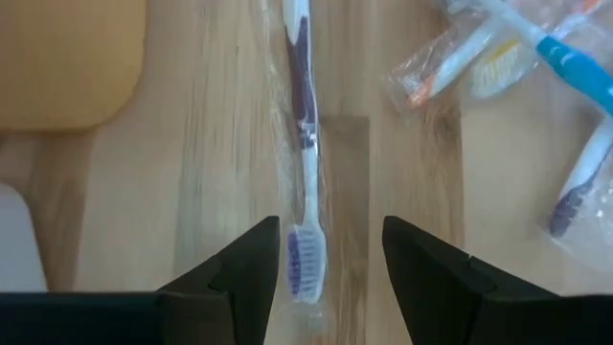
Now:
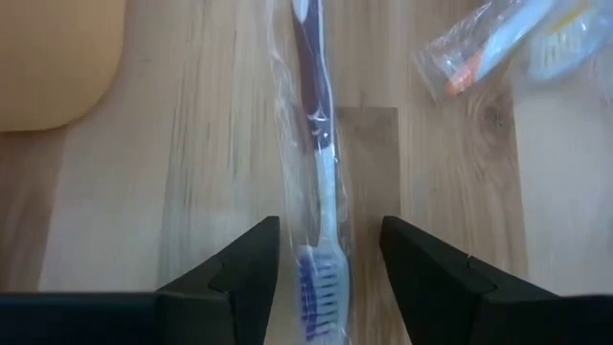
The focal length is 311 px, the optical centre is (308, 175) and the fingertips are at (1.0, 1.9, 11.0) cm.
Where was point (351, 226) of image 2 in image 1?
[329, 210]
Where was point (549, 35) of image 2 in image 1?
[486, 64]
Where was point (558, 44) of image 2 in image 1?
[493, 71]
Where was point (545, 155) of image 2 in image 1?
[483, 156]
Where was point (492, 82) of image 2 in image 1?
[444, 98]
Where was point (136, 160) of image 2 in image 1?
[155, 158]
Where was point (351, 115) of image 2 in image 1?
[332, 121]
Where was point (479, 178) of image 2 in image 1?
[431, 173]
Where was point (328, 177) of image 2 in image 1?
[311, 171]
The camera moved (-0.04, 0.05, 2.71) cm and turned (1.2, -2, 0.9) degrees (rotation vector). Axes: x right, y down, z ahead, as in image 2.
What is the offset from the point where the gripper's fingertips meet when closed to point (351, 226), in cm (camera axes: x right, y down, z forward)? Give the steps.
Match in image 1: (329, 210)
Lens distortion: small, but there's too little parallax to triangulate reliably
Depth ≈ 10.6 cm
Right of the camera = (x − centre x) × depth ÷ focal length = (351 − 308) × 10.6 ÷ 311 = 1.5 cm
Down from the camera = (y − centre y) × depth ÷ focal length = (226 − 175) × 10.6 ÷ 311 = 1.7 cm
From the fingertips = (right, down, depth) − fingertips = (1.5, 1.7, 10.6) − (1.0, 1.9, 11.0) = (0.5, -0.2, -0.4) cm
Would closing now pinch that exact spot? yes
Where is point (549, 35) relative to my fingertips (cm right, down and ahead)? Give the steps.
Match in image 1: (486, 64)
Lens distortion: small
With the camera's turn undone = (486, 64) rotated by (-1.2, 2, -0.9) degrees = (498, 66)
Parallax in x = 498 − 549 = -51 px
Pixels from centre = 498 − 308 = 190 px
Depth = (focal length × move right − pixels from centre × move ahead) ÷ parallax = (311 × (-0.04) − 190 × 2.71) ÷ (-51) = (-12.44 − 514.9) ÷ (-51) = -527.34 ÷ (-51) = 10.3 cm
Right of the camera = (x − centre x) × depth ÷ focal length = (549 − 308) × 10.3 ÷ 311 = 8.0 cm
Down from the camera = (y − centre y) × depth ÷ focal length = (35 − 175) × 10.3 ÷ 311 = -4.6 cm
From the fingertips = (right, down, depth) − fingertips = (8.0, -4.6, 10.3) − (1.0, 1.9, 11.0) = (7.0, -6.5, -0.7) cm
Would closing now pinch that exact spot? no
